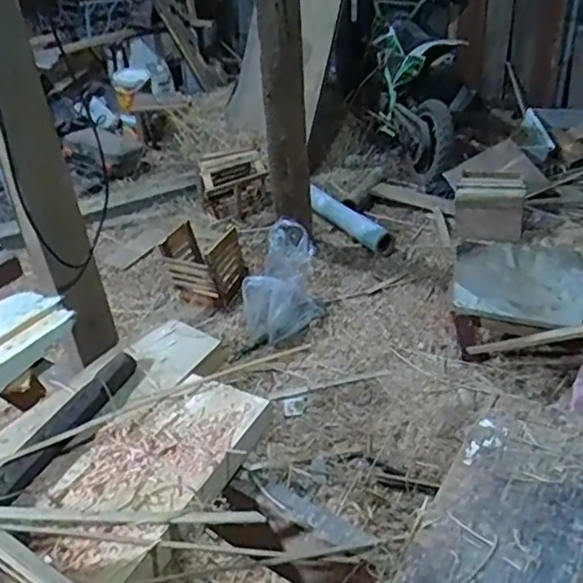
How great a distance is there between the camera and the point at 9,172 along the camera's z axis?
3.742 feet

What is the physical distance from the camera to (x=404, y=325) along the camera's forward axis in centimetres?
173.4

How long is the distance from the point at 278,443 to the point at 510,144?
167.1 cm

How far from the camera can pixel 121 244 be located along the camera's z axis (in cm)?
227.2

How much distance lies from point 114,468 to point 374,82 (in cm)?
229.1

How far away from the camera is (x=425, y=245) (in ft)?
6.867

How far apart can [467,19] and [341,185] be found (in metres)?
0.831

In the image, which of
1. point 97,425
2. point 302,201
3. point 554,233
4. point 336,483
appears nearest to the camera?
point 97,425

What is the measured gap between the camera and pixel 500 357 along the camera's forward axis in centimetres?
153.2

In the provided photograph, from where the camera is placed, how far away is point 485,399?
4.666 ft

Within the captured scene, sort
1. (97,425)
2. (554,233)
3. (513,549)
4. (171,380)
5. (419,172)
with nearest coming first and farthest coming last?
(513,549) < (97,425) < (171,380) < (554,233) < (419,172)

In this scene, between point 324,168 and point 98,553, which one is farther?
point 324,168

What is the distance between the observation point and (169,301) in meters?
1.897

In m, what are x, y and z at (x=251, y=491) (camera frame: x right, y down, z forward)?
(-0.041, 0.206, 0.639)

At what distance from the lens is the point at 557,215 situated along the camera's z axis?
7.195 ft

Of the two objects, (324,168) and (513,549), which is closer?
(513,549)

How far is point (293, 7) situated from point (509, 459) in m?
1.329

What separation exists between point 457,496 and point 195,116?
8.037ft

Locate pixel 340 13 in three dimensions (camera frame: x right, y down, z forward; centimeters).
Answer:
(19.1, -108.3, 239.8)

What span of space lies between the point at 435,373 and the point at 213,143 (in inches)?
60.42

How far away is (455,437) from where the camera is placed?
135.2cm

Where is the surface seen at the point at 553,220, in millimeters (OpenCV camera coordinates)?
(914, -248, 2163)

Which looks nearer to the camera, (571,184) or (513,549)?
(513,549)
